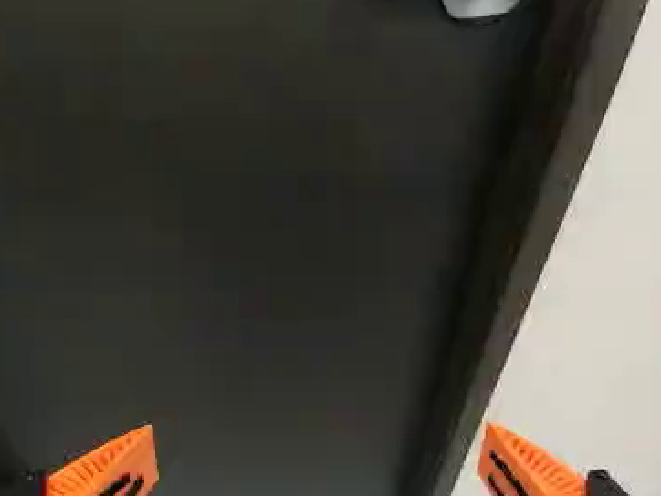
<question>Guess how far point (110,425) is from the lens. No need to be exact.</question>
<answer>Approx. 798 millimeters</answer>
<question>Guess how far point (214,170) is from the lens. No need to be exact.</question>
<answer>Approx. 561 millimeters</answer>
<question>Guess how far point (314,59) is from the lens. No need to be exact.</question>
<answer>Approx. 506 millimeters</answer>
<question>Guess how far point (565,37) is from the lens. No need to be exact.</question>
<answer>Approx. 449 millimeters</answer>
<question>Guess how far point (649,274) is from the lens. No need to be exact.</question>
<answer>Approx. 601 millimeters</answer>
<question>Guess how far point (183,24) is from the lens. No need to be exact.</question>
<answer>Approx. 489 millimeters</answer>
<question>At what distance from the camera does point (477,418) appear? No need to be exact.</question>
<answer>Approx. 667 millimeters</answer>
